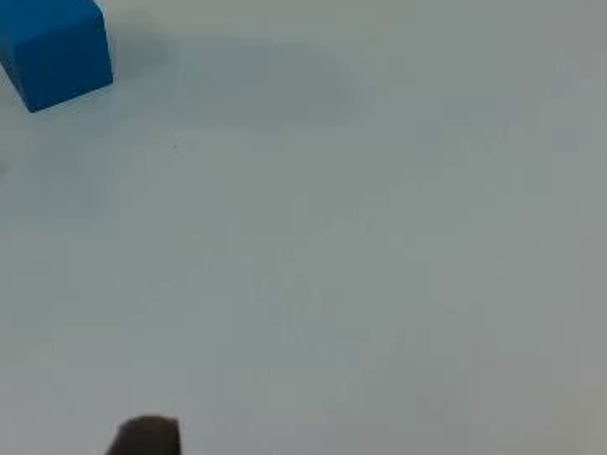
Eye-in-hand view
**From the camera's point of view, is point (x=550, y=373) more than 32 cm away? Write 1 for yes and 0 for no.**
1

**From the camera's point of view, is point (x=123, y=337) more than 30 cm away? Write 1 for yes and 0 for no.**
1

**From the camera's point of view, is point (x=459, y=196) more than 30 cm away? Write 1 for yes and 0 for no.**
1

